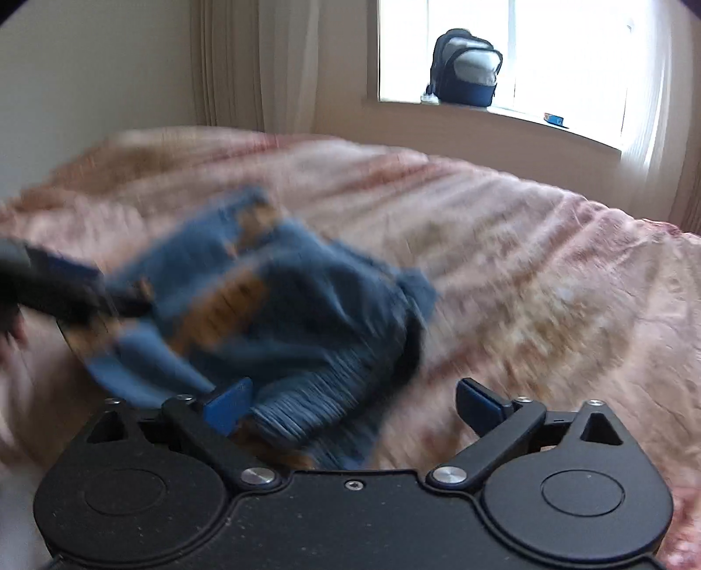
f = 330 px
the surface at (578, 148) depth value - 988 mm
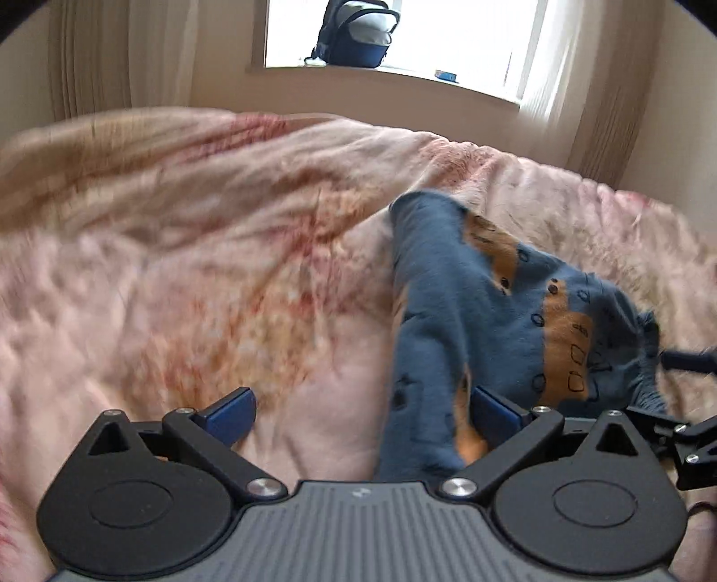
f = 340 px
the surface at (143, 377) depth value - 140 mm
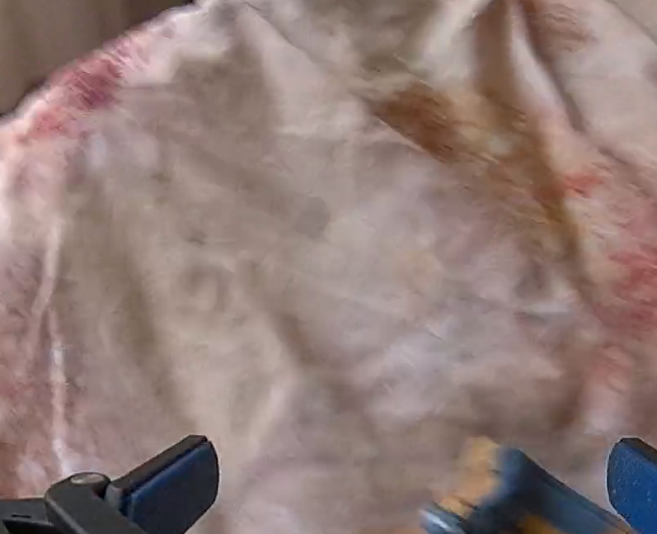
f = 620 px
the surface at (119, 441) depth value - 170 mm
